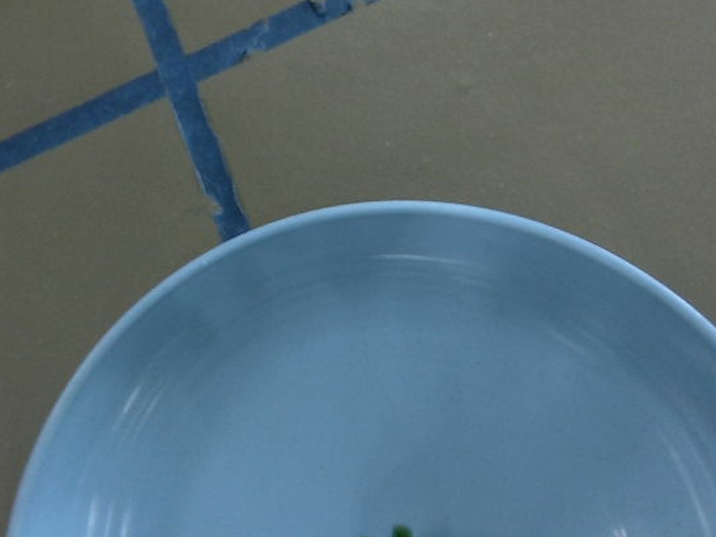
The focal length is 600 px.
The plate at [387, 373] is how far from the camera?
[a] 32 cm
[b] 4 cm
[c] 16 cm
[d] 8 cm
[c]
The surface at [629, 251] is how far from the camera?
[a] 27 cm
[b] 16 cm
[b]
The surface at [34, 160] is how far from the camera?
[a] 49 cm
[b] 31 cm
[c] 19 cm
[d] 79 cm
[c]
The surface at [73, 390] is how far from the camera?
[a] 7 cm
[b] 15 cm
[c] 32 cm
[d] 3 cm
[b]
The surface at [43, 275] is how far from the camera?
[a] 5 cm
[b] 12 cm
[c] 19 cm
[d] 7 cm
[c]
The surface at [230, 158] is how far from the camera?
[a] 18 cm
[b] 11 cm
[a]
Measure the plate at [387, 373] to the surface at [495, 248], straight line.
[a] 4 cm
[b] 9 cm
[a]
Distance from the surface at [73, 390] to the surface at [230, 158]?
[a] 2 cm
[b] 8 cm
[c] 1 cm
[d] 4 cm
[b]
